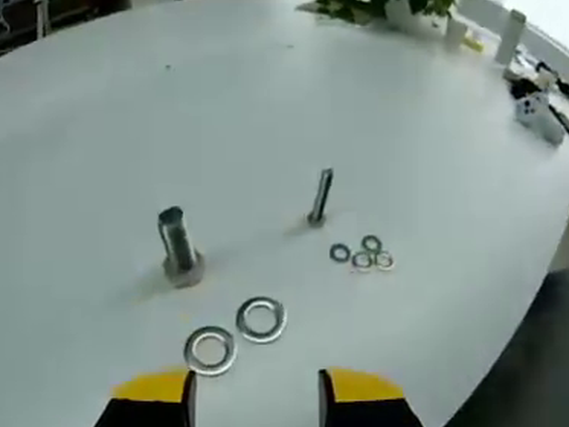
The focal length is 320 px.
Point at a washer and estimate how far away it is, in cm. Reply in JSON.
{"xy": [260, 302], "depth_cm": 23.2}
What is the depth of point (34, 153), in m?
0.336
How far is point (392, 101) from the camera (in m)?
0.432
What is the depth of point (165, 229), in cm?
19.1
